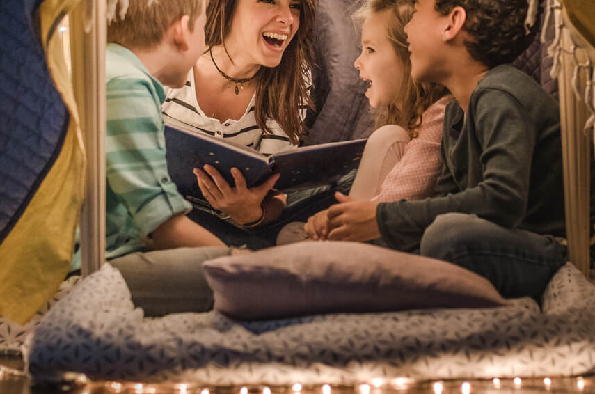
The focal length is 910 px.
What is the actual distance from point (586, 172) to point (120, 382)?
0.81m

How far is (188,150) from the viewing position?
74.1 inches

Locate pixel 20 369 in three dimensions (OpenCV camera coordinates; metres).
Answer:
(-0.40, 0.25, 1.46)

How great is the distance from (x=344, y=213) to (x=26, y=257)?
543 millimetres

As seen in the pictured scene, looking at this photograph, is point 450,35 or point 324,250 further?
point 450,35

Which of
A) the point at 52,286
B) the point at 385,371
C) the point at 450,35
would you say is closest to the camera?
the point at 385,371

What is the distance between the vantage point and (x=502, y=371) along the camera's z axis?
126 centimetres

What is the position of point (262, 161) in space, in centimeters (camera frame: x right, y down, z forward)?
(-7, -7, 187)

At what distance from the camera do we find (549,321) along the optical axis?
4.25 ft

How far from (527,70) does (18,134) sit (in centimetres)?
100

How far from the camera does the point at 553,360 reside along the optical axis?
1262mm

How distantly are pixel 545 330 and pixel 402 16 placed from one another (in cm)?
84

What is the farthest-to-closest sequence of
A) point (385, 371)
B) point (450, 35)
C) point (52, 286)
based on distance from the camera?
point (450, 35), point (52, 286), point (385, 371)

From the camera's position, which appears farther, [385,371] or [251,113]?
[251,113]

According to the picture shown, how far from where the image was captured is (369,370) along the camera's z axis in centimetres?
127

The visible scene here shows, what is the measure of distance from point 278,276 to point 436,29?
2.22ft

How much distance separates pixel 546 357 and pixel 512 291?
0.24 meters

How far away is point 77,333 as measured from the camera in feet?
4.39

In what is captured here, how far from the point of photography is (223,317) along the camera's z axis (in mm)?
1404

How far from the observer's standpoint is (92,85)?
1.52 m

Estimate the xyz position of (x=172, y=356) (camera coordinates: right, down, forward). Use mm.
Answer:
(-161, 208, 1291)

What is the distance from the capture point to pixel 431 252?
59.3 inches

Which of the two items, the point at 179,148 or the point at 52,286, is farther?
the point at 179,148
